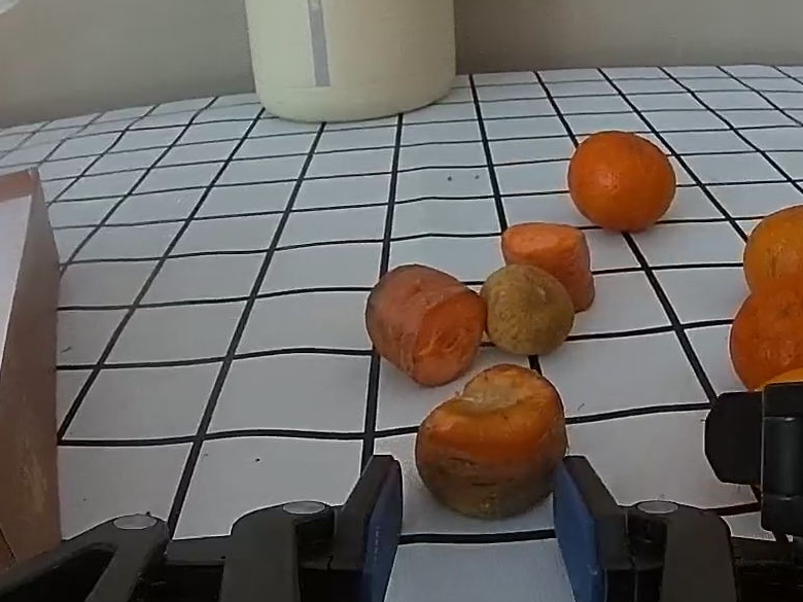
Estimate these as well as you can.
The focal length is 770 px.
Operator: What width must the gripper clear to close on the orange @ (620, 180)?
Robot: Around 4.2 centimeters, I'd say.
